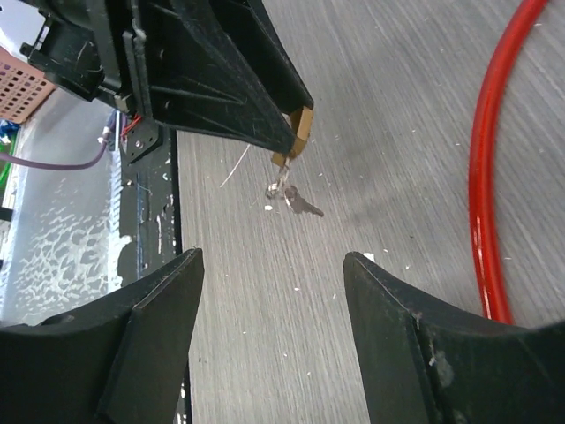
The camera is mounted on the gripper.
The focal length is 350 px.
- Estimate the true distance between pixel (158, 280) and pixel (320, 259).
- 17.6 centimeters
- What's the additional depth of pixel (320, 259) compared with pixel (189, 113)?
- 7.4 centimeters
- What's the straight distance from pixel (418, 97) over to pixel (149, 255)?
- 31.8 centimeters
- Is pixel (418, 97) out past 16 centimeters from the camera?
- yes
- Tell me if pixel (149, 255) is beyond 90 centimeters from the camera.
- no
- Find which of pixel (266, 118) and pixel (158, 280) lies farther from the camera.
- pixel (266, 118)
